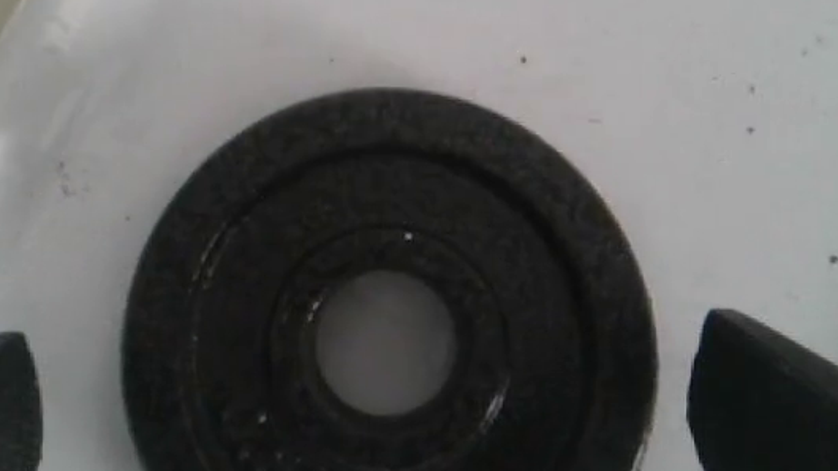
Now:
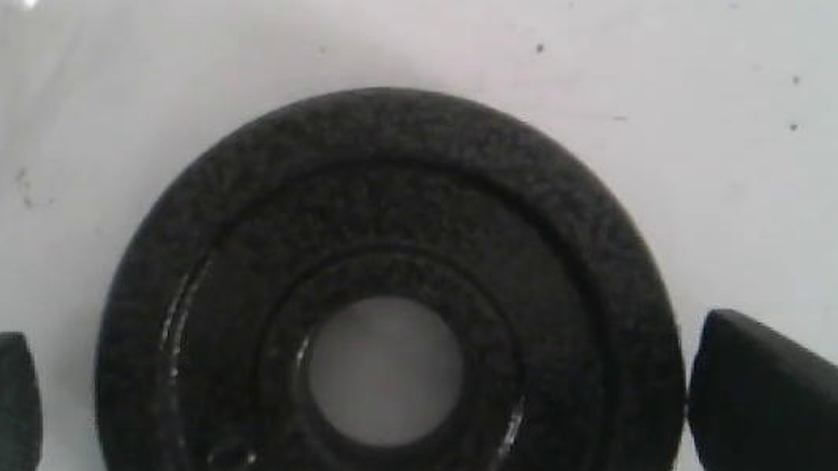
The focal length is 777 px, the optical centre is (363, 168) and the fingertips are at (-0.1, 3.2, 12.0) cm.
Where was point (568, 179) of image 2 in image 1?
[548, 166]
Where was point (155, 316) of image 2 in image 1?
[179, 284]
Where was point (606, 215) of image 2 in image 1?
[581, 198]
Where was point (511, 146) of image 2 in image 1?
[498, 137]
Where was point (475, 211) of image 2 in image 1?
[466, 195]
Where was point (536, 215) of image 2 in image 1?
[520, 199]
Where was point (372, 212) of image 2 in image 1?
[374, 195]
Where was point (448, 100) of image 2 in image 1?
[442, 98]
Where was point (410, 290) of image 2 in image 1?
[408, 263]
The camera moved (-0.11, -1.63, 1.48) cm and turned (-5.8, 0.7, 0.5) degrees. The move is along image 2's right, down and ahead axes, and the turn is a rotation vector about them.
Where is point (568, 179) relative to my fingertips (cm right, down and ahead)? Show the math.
Same point in image 1: (548, 166)
Lens distortion: small
Corrected for the turn = (548, 166) rotated by (5.8, -0.7, -0.5) degrees = (539, 86)
Disparity in y = 86 - 179 = -93 px
Pixels from centre = 86 - 168 = -82 px
Depth = (focal length * move down - pixels from centre * move ahead) / disparity = (777 * (-1.63) - (-82) * 1.48) / (-93) = (-1266.51 - (-121.36)) / (-93) = -1145.15 / (-93) = 12.3 cm
Right of the camera = (x - centre x) * depth / focal length = (568 - 363) * 12.3 / 777 = 3.2 cm
Down from the camera = (y - centre y) * depth / focal length = (179 - 168) * 12.3 / 777 = 0.2 cm
From the fingertips = (right, down, depth) - fingertips = (3.2, 0.2, 12.3) - (-0.1, 3.2, 12.0) = (3.3, -3.0, 0.3) cm
Between the fingers? no
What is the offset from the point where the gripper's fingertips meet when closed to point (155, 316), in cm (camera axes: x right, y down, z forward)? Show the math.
Same point in image 1: (179, 284)
Lens distortion: small
Corrected for the turn = (179, 284) rotated by (5.8, -0.7, -0.5) degrees = (172, 206)
Disparity in y = 206 - 316 = -110 px
Pixels from centre = 206 - 168 = 38 px
Depth = (focal length * move down - pixels from centre * move ahead) / disparity = (777 * (-1.63) - 38 * 1.48) / (-110) = (-1266.51 - 56.24) / (-110) = -1322.75 / (-110) = 12.0 cm
Right of the camera = (x - centre x) * depth / focal length = (155 - 363) * 12.0 / 777 = -3.2 cm
Down from the camera = (y - centre y) * depth / focal length = (316 - 168) * 12.0 / 777 = 2.3 cm
From the fingertips = (right, down, depth) - fingertips = (-3.2, 2.3, 12.0) - (-0.1, 3.2, 12.0) = (-3.1, -0.9, 0.0) cm
Between the fingers? maybe
